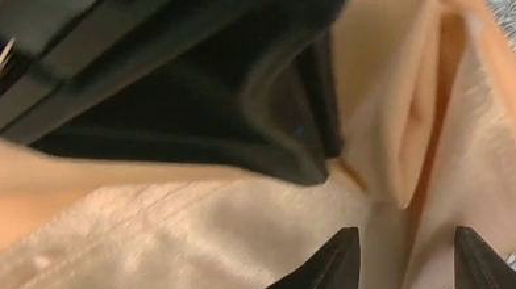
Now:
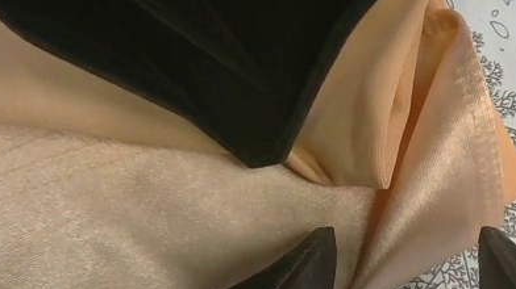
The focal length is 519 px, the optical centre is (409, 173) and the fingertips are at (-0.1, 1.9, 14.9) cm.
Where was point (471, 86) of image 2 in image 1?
[483, 95]
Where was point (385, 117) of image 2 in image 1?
[398, 140]
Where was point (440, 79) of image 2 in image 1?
[457, 87]
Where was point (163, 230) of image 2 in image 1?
[254, 246]
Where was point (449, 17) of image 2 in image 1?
[458, 18]
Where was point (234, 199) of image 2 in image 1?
[306, 214]
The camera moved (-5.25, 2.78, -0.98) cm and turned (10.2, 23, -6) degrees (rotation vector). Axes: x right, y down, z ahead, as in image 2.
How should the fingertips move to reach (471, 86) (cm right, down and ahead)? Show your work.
Same point in image 1: (483, 95)
Lens distortion: small
Corrected for the turn = (483, 95) rotated by (-10.2, -23, 6) degrees = (274, 185)
Parallax in x = 274 - 471 = -197 px
Pixels from centre = 274 - 409 = -135 px
Depth = (focal length * move right - pixels from centre * move ahead) / parallax = (519 * (-5.25) - (-135) * (-0.98)) / (-197) = (-2724.75 - 132.3) / (-197) = -2857.05 / (-197) = 14.5 cm
Right of the camera = (x - centre x) * depth / focal length = (471 - 409) * 14.5 / 519 = 1.7 cm
Down from the camera = (y - centre y) * depth / focal length = (86 - 173) * 14.5 / 519 = -2.4 cm
Offset = (right, down, depth) - fingertips = (1.7, -2.4, 14.5) - (-0.1, 1.9, 14.9) = (1.8, -4.3, -0.4) cm
Would the fingertips close on that exact spot? no
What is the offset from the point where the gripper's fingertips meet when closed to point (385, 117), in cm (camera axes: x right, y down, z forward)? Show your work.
Same point in image 1: (398, 140)
Lens distortion: small
Corrected for the turn = (398, 140) rotated by (-10.2, -23, 6) degrees = (174, 222)
Parallax in x = 174 - 385 = -211 px
Pixels from centre = 174 - 409 = -235 px
Depth = (focal length * move right - pixels from centre * move ahead) / parallax = (519 * (-5.25) - (-235) * (-0.98)) / (-211) = (-2724.75 - 230.3) / (-211) = -2955.05 / (-211) = 14.0 cm
Right of the camera = (x - centre x) * depth / focal length = (385 - 409) * 14.0 / 519 = -0.6 cm
Down from the camera = (y - centre y) * depth / focal length = (117 - 173) * 14.0 / 519 = -1.5 cm
Offset = (right, down, depth) - fingertips = (-0.6, -1.5, 14.0) - (-0.1, 1.9, 14.9) = (-0.5, -3.4, -0.9) cm
Would the fingertips close on that exact spot? no
